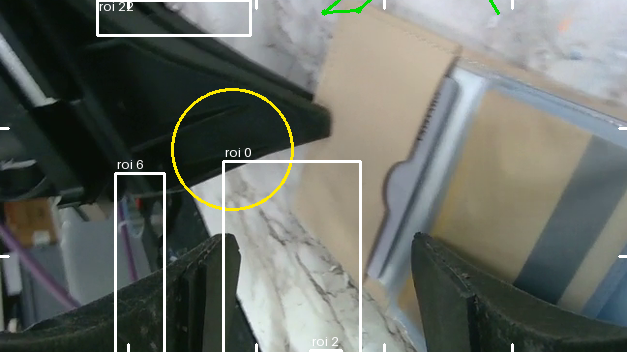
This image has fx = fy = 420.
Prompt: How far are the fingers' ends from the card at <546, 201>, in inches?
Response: The gap is 2.9 inches.

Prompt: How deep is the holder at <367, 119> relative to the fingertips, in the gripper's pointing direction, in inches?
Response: 1.8 inches along the approach axis.

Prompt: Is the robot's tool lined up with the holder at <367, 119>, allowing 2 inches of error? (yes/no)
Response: yes

